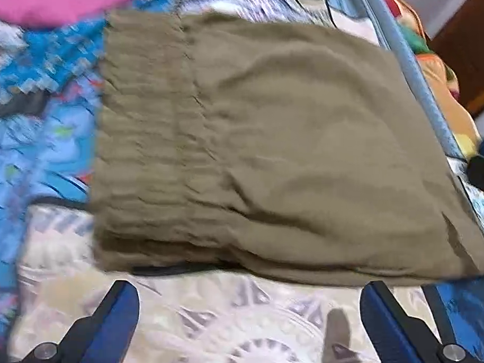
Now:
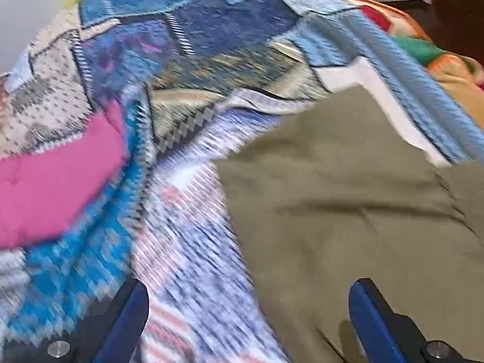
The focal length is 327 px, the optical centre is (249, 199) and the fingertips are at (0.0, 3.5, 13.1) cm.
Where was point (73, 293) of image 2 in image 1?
[69, 61]
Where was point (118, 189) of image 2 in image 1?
[144, 7]
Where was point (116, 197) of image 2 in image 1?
[141, 11]
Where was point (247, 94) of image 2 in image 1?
out of view
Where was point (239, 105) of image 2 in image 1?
out of view
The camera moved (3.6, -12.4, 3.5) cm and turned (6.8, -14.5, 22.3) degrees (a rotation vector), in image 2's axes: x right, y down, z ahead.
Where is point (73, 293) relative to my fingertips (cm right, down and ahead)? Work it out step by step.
Match in image 1: (69, 61)
Lens distortion: too large to triangulate
Estimated depth ≈ 26.5 cm
Right of the camera ≈ -16.4 cm
Down from the camera ≈ 8.8 cm
From the fingertips = (right, down, depth) − fingertips = (-16.4, 8.8, 26.5) − (0.0, 3.5, 13.1) = (-16.4, 5.3, 13.4) cm
Would closing now pinch that exact spot? no
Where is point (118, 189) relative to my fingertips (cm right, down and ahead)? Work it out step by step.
Match in image 1: (144, 7)
Lens distortion: too large to triangulate
Estimated depth ≈ 32.7 cm
Right of the camera ≈ -13.9 cm
Down from the camera ≈ -1.0 cm
From the fingertips = (right, down, depth) − fingertips = (-13.9, -1.0, 32.7) − (0.0, 3.5, 13.1) = (-13.9, -4.5, 19.6) cm
Would closing now pinch that exact spot? no
